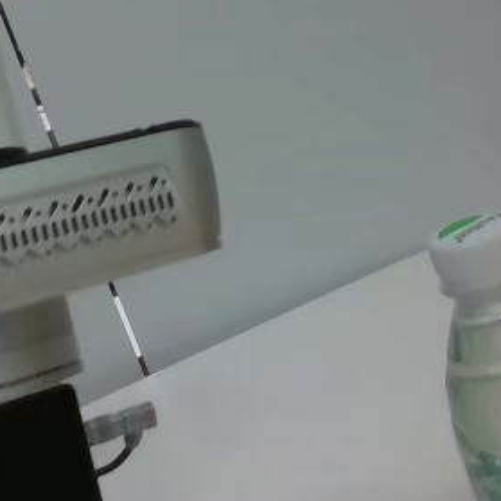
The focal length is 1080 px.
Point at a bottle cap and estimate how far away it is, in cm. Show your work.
Location: (478, 254)
Edge pixels: (468, 217), (491, 287)
Size in the image = √((491 - 468)² + (287 - 217)²) = 74 px
Physical size ≈ 2.6 cm
Distance from the camera = focal length · physical size / size in the image = 1080 · 2.6 / 74 = 37.9 cm
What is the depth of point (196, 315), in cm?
90.3
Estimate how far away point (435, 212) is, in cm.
93.2
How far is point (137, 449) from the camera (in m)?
0.743
